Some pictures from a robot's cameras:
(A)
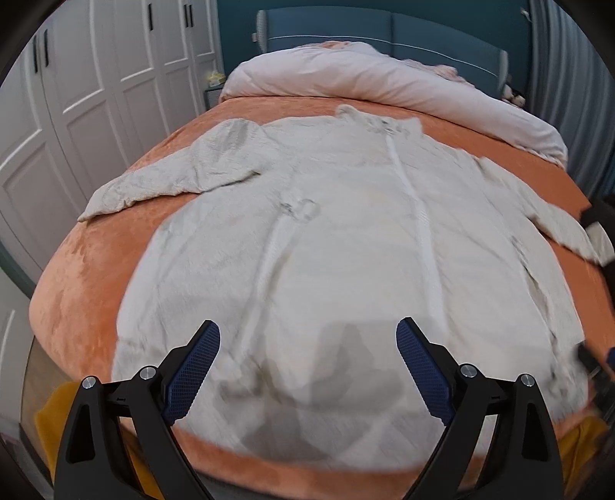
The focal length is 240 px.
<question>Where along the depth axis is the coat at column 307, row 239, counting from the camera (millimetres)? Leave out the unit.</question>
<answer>218</answer>
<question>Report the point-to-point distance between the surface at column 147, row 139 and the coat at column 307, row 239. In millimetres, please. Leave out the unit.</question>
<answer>1435</answer>
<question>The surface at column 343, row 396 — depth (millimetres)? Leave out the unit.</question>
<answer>124</answer>
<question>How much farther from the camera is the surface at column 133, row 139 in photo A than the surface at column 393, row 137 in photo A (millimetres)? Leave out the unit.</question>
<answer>503</answer>
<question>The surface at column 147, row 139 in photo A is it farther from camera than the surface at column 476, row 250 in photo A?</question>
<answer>yes</answer>
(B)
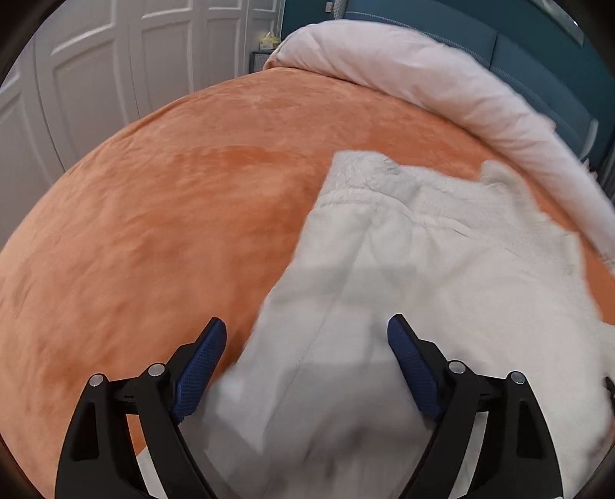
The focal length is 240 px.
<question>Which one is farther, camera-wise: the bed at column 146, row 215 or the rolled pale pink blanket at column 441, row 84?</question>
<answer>rolled pale pink blanket</answer>
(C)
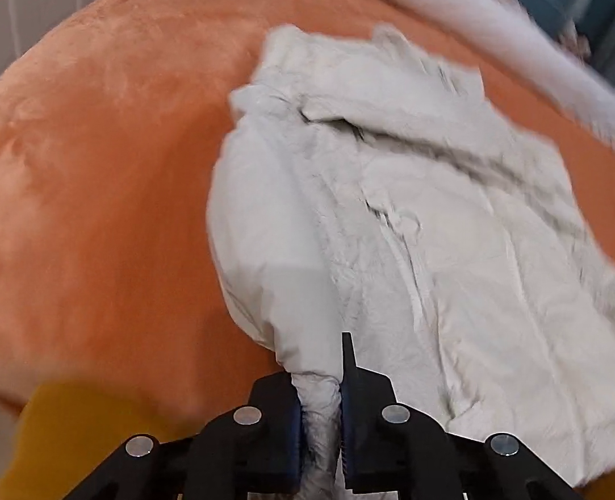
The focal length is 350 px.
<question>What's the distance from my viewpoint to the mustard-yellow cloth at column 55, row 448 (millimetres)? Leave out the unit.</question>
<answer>158</answer>
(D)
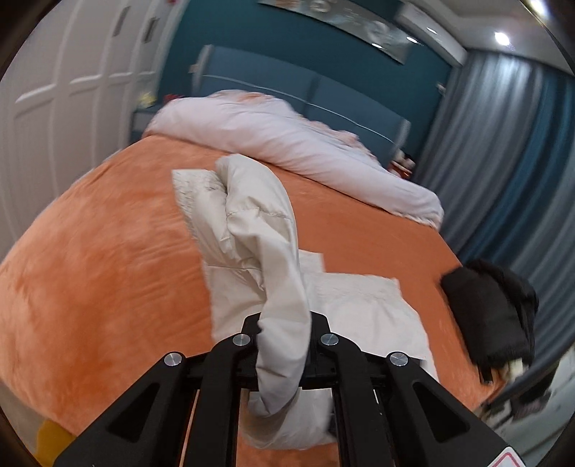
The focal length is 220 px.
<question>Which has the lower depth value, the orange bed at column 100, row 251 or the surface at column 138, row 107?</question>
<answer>orange bed at column 100, row 251</answer>
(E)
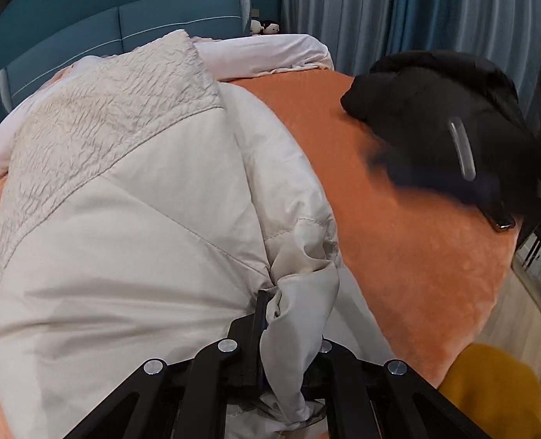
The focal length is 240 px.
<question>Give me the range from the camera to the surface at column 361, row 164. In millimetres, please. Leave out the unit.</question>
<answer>352</answer>
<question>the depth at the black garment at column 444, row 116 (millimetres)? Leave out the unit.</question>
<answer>300</answer>
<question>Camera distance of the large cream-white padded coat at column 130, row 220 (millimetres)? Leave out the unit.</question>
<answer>124</answer>
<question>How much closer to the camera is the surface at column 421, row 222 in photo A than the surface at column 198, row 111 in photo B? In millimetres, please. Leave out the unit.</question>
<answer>54</answer>
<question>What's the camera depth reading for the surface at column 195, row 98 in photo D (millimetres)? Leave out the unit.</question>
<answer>832</answer>
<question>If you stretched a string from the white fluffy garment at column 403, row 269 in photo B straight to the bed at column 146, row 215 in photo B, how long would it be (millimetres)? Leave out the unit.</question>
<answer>191</answer>
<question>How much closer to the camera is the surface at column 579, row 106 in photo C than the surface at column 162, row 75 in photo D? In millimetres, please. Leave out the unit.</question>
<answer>455</answer>
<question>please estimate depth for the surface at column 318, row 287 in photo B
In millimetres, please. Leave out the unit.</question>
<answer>120</answer>
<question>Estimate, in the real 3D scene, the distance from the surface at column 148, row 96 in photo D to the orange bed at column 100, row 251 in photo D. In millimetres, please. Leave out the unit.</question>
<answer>1778</answer>
